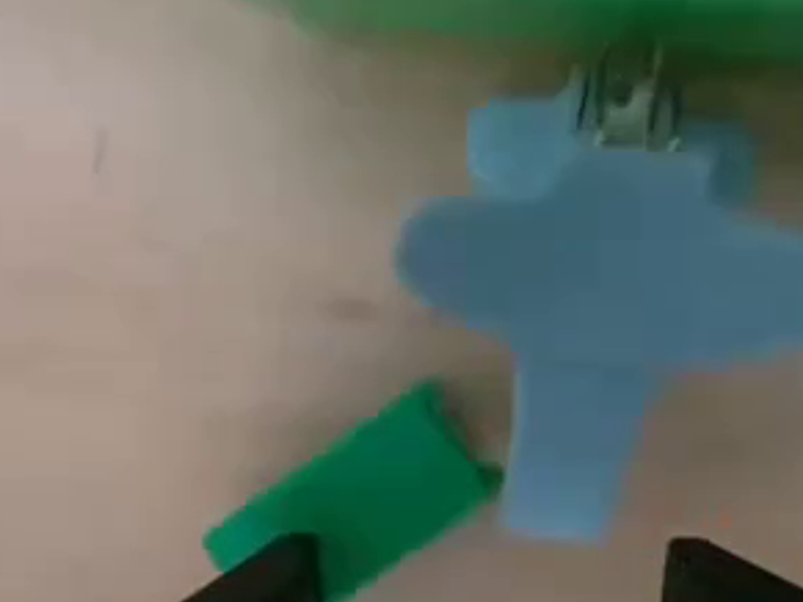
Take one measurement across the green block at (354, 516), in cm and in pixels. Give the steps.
Actual size ~ 1.8 cm
Endpoints: (315, 459), (390, 568)
Size in the image = sqrt((390 - 315)**2 + (568 - 459)**2) = 132 px
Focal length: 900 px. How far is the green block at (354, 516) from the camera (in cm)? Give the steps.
Distance from the camera = focal length * actual size / size in the image = 900 * 1.8 / 132 = 12.3 cm
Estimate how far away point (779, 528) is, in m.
0.118
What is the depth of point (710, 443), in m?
0.118
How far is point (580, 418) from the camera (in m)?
0.109
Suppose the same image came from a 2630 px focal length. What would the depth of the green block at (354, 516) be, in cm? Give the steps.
Distance from the camera = focal length * actual size / size in the image = 2630 * 1.8 / 132 = 35.9 cm
